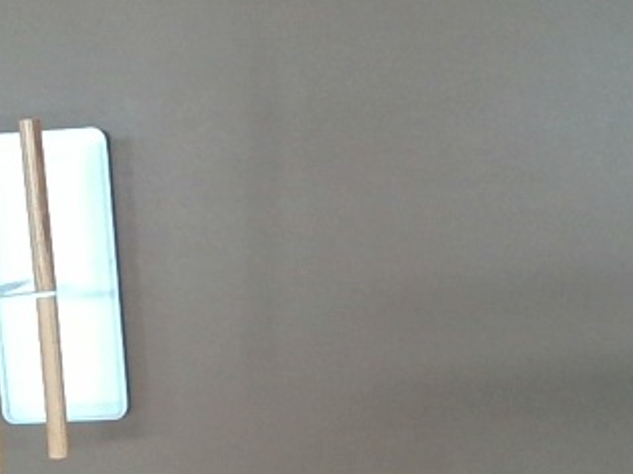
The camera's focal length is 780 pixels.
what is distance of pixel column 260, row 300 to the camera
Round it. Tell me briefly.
Roughly 25 in from the viewpoint.

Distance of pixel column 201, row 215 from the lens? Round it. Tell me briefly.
Somewhere near 25 in.

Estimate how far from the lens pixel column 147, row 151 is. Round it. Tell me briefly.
Its depth is about 25 in.

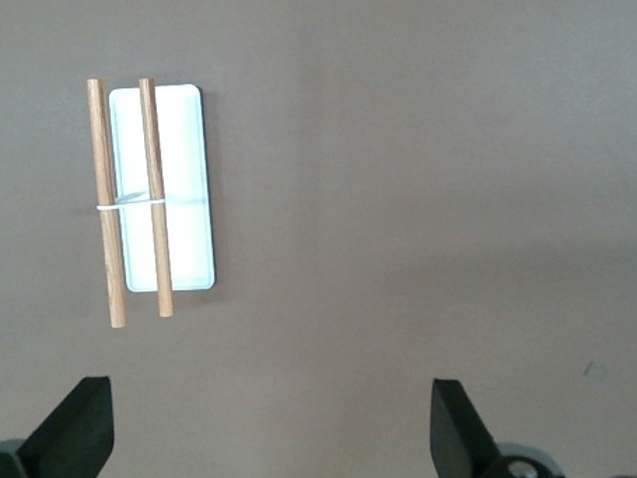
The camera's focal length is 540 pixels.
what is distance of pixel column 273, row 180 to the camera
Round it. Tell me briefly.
Roughly 25 in from the viewpoint.

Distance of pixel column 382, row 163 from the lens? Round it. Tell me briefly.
Somewhere near 25 in.

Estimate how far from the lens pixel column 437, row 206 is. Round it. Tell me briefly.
Its depth is about 25 in.

